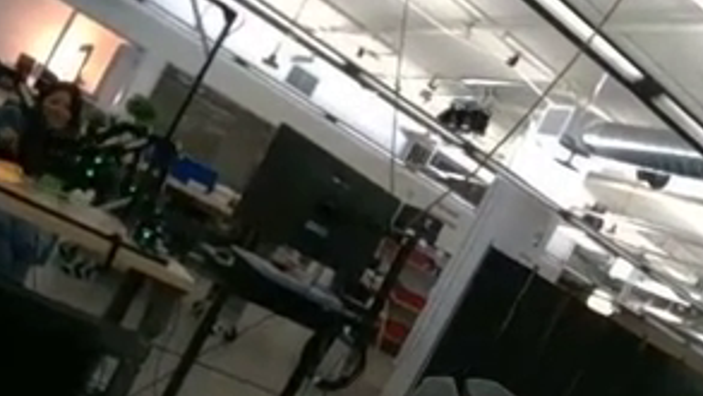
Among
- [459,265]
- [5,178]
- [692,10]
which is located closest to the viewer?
[5,178]

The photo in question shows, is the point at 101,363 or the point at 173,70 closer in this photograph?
the point at 101,363

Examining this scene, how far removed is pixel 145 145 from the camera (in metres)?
3.03

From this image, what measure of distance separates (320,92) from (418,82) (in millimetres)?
603

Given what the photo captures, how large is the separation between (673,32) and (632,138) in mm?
817

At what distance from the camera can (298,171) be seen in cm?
286.5

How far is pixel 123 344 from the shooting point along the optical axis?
99.10 inches

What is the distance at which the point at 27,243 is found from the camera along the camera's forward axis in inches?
109.45

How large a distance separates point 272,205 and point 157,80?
1785 mm

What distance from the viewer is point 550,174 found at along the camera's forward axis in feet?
15.31

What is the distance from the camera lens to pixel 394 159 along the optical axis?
4751mm

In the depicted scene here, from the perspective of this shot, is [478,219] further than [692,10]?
Yes

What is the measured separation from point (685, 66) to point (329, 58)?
1.97 m

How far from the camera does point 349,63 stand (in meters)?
4.70

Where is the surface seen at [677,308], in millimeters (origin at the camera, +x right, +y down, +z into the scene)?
(1950, 658, 4500)

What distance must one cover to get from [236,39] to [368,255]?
219.2 centimetres

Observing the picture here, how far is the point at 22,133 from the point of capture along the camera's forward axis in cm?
272.9

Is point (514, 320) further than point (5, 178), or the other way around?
point (514, 320)

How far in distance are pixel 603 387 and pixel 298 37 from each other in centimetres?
266.9

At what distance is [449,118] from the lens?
15.645 ft

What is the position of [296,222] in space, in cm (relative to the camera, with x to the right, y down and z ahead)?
(-19.8, 9.3, 286.3)

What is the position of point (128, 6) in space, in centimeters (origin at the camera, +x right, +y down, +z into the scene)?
(-118.2, -101.0, 431.6)

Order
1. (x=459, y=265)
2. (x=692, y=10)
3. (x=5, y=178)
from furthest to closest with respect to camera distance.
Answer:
1. (x=459, y=265)
2. (x=692, y=10)
3. (x=5, y=178)
